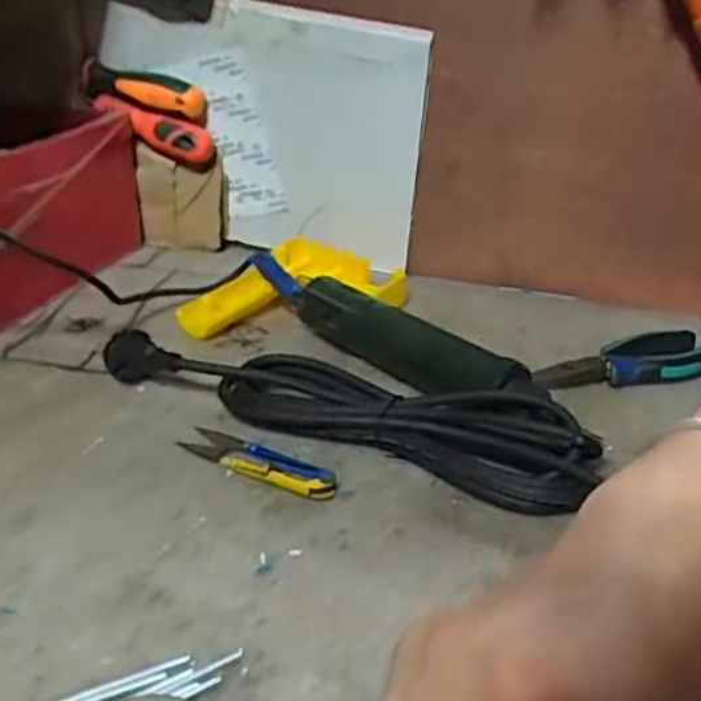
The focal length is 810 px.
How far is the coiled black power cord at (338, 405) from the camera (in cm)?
47.7
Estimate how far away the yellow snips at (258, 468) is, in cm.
44.6
